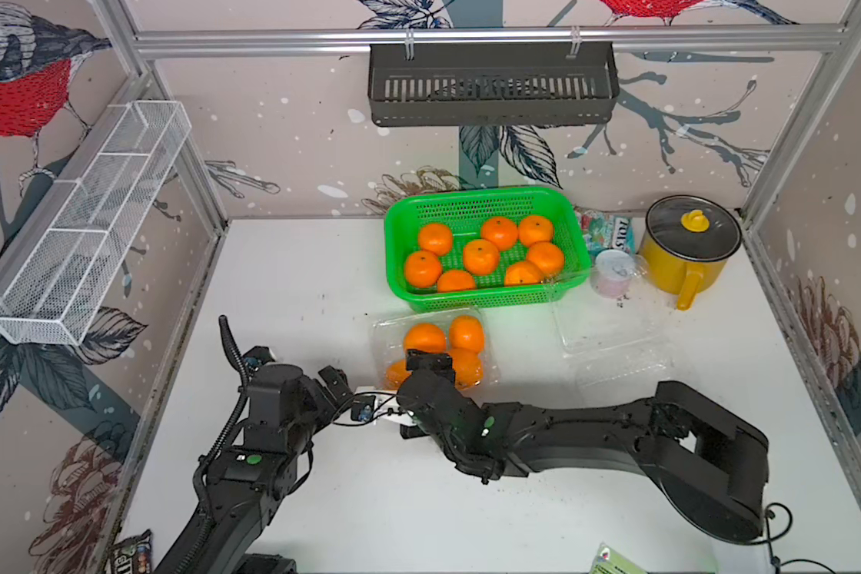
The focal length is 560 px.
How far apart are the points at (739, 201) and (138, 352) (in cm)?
125.3
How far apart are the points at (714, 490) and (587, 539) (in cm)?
39.5
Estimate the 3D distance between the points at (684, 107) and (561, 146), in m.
0.243
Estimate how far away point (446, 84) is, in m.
1.077
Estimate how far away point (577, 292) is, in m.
1.075
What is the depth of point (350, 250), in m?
1.219
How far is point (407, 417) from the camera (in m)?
0.670
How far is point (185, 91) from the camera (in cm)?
102.9
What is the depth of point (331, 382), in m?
0.790
